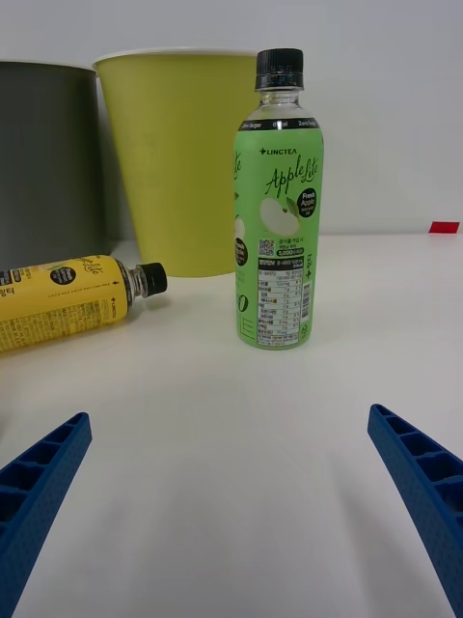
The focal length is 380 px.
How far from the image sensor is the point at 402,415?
236 millimetres

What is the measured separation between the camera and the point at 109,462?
0.684 feet

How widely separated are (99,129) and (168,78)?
203 mm

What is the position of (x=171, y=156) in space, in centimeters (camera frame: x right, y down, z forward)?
(-6.1, -15.8, 38.9)

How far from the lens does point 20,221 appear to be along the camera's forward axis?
1.431 feet

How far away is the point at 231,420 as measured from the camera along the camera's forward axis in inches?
9.29

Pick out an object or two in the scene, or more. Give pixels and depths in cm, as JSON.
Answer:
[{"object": "yellow bottle", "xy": [73, 300], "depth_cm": 30.9}, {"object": "green bottle", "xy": [278, 208], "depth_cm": 25.3}]

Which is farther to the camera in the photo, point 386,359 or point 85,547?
point 386,359

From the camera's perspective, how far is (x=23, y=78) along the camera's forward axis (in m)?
0.373

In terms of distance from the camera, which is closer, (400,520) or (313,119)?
(400,520)

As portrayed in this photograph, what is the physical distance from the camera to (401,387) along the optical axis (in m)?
0.260

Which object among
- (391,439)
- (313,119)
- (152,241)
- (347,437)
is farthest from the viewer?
(152,241)

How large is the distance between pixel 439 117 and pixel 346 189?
155mm

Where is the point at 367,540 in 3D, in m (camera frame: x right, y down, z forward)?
(0.061, 0.102, 0.166)

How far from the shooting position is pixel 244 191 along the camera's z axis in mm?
259

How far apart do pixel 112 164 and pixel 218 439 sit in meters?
0.464

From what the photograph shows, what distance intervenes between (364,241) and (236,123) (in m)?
0.289

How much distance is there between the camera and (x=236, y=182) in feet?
0.874
